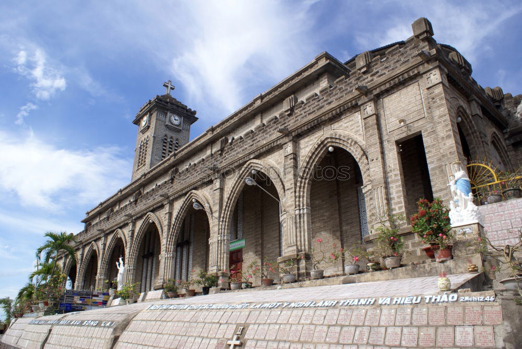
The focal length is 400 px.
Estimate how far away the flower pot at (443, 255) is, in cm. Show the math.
Endpoints: (434, 255), (452, 255)
Actual size ≈ 35.1 cm
Apparent size = 452 - 434 = 18 px
Depth = focal length * actual size / apparent size = 400 * 35.1 / 18 = 780.0 cm
